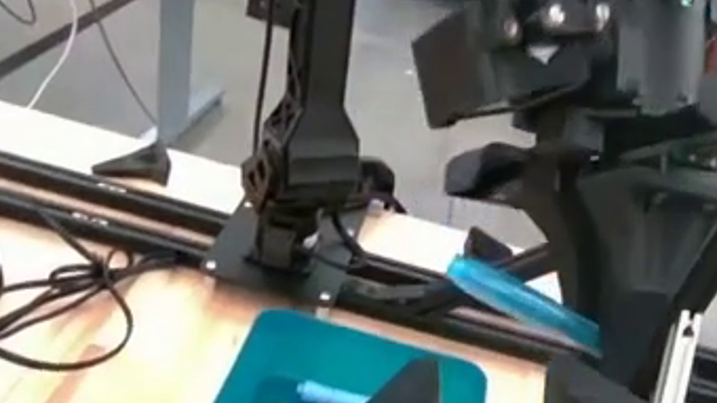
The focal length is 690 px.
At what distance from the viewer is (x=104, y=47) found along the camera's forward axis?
287.8 cm

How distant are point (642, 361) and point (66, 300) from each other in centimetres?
49.5

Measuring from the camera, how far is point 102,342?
0.57 metres

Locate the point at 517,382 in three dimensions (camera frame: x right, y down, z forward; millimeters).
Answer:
(150, 170, 616)

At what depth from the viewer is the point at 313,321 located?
53.4cm

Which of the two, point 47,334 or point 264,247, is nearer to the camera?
point 47,334

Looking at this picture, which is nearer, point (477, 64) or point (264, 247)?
point (477, 64)

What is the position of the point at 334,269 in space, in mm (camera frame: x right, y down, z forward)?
(-22, 66, 662)

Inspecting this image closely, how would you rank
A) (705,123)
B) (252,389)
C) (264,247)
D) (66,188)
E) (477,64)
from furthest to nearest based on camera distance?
(66,188) → (264,247) → (252,389) → (477,64) → (705,123)

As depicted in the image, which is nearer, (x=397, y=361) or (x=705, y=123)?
(x=705, y=123)

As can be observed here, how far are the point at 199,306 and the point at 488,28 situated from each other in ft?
1.54

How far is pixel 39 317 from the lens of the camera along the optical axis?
0.57 meters

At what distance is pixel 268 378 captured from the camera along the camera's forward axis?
54.4cm

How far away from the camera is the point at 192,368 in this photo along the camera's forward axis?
0.56 m

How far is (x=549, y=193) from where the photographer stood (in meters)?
0.25

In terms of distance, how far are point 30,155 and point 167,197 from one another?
0.16 meters

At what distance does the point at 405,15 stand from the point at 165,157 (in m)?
3.51

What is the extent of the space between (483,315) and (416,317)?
0.07 m

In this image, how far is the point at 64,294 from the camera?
1.946ft

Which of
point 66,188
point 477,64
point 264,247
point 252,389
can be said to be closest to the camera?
point 477,64

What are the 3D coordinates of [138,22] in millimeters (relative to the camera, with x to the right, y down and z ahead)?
(-928, -755, 3134)

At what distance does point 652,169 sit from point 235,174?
2.087ft

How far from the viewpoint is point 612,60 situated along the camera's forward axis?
0.731 feet
